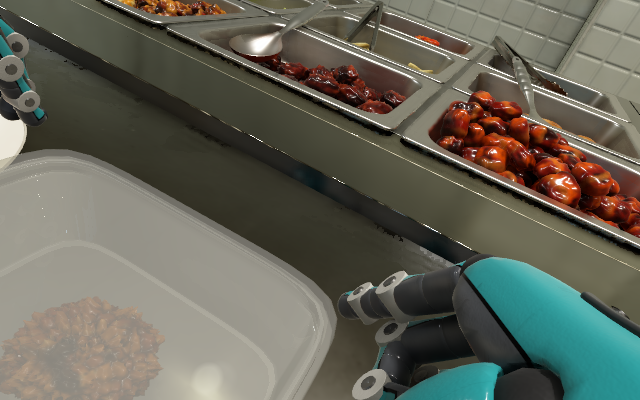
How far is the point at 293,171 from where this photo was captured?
1.100 ft

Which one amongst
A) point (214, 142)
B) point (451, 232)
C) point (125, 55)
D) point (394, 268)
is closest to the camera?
point (394, 268)

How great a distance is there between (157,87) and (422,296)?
0.355 meters

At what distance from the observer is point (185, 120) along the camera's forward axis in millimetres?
365

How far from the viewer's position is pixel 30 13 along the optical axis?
43.9cm

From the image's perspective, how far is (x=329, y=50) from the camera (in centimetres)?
66.9

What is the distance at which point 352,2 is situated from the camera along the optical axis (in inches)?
45.61

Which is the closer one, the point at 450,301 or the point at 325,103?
the point at 450,301

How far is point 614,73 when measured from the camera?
1453 mm

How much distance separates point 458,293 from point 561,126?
34.27 inches

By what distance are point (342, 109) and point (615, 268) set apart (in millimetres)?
292

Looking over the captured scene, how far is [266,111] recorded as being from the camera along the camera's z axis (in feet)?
1.296

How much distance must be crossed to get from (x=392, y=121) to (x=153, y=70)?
25.8 centimetres

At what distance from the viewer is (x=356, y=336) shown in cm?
22.2

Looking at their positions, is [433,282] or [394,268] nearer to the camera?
[433,282]

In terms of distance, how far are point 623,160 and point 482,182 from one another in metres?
0.316

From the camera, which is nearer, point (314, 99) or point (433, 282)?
point (433, 282)

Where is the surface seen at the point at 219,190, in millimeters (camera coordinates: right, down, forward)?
(-75, -7, 296)

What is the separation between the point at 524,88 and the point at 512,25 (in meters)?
1.131

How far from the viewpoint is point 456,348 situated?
0.095m

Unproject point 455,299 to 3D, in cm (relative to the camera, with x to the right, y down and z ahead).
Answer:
(2.6, 1.9, 7.6)

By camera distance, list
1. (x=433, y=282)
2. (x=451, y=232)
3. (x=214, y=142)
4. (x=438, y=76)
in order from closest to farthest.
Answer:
(x=433, y=282) → (x=451, y=232) → (x=214, y=142) → (x=438, y=76)

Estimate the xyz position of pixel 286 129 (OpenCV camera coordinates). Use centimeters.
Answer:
(-3.2, -6.7, 37.5)
